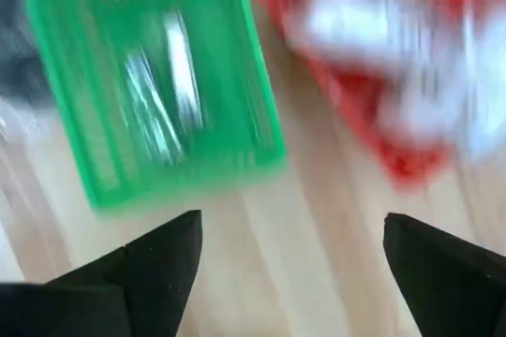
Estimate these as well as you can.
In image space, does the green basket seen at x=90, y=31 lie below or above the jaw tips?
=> above
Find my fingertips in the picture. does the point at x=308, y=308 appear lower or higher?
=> lower
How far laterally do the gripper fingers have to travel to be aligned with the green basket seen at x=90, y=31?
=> left 12.3 cm
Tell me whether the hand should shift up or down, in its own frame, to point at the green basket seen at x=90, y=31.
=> up
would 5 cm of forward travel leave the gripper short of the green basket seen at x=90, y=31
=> yes
